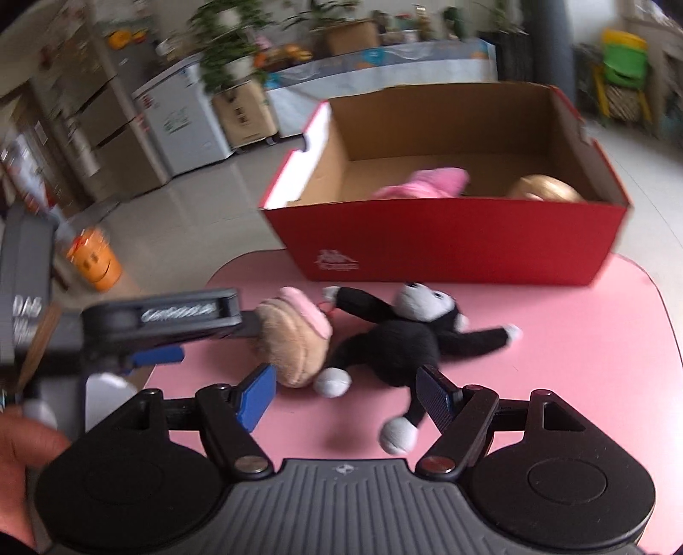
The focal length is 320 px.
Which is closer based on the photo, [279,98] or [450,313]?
[450,313]

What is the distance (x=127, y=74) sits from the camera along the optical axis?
51.29 inches

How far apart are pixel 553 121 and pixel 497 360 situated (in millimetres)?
326

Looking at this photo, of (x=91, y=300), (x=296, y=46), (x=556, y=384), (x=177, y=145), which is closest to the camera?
(x=556, y=384)

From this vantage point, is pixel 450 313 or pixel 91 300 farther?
pixel 91 300

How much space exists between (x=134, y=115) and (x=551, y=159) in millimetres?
2214

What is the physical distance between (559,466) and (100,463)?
0.10m

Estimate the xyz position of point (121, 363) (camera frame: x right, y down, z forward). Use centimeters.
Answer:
(-12.7, 3.8, 14.7)

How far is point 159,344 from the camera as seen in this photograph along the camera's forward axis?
0.14 metres

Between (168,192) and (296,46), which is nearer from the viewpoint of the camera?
(296,46)

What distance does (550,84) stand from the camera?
1.07 meters

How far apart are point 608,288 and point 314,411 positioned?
0.32 meters

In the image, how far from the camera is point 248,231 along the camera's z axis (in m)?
1.03

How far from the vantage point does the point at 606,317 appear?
228 millimetres

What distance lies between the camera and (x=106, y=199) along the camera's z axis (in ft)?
6.90

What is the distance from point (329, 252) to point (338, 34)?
4.938ft

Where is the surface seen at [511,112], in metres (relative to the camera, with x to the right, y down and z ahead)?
(0.221, -0.243, 0.326)

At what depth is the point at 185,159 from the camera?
69.02 inches

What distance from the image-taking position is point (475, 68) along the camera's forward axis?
1129mm

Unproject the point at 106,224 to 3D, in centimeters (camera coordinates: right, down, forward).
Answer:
(-171.3, -52.7, 179.8)

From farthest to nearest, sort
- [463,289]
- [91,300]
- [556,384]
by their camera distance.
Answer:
[91,300] > [463,289] > [556,384]

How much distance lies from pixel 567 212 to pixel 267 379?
23.2 centimetres

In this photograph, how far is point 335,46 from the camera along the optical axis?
3.991 ft
